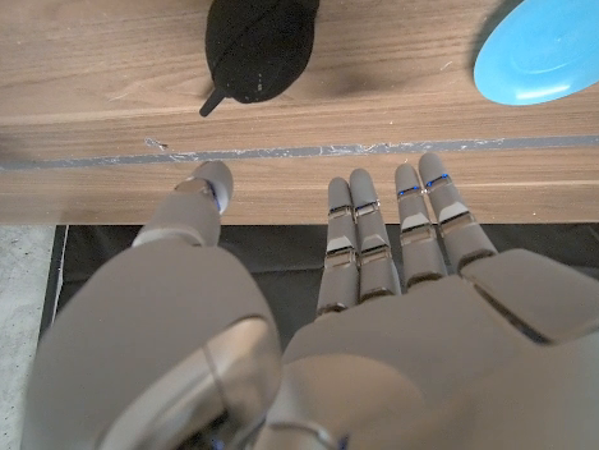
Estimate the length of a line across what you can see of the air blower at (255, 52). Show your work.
Real size ~ 5.3 cm
Edges: (206, 50), (309, 56)
Size in pixels = sqrt((309 - 206)**2 + (56 - 50)**2) = 103 px
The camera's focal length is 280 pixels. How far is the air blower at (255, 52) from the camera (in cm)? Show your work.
Depth = focal length * real size / size in pixels = 280 * 5.3 / 103 = 14.4 cm
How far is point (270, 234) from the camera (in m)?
0.591
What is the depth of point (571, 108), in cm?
23.6
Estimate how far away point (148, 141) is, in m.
0.304
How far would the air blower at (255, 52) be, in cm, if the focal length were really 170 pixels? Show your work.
Depth = focal length * real size / size in pixels = 170 * 5.3 / 103 = 8.7 cm
